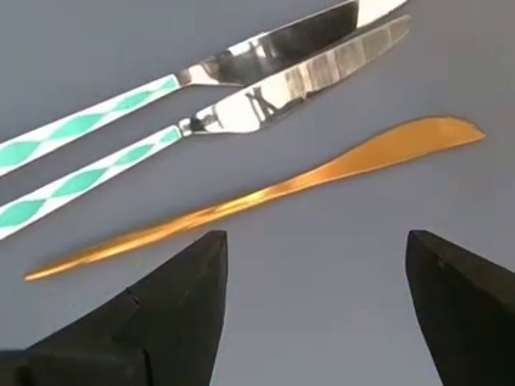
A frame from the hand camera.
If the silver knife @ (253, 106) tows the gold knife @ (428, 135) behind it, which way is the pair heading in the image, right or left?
left
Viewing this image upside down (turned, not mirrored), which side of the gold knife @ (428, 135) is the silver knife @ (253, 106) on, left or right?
right
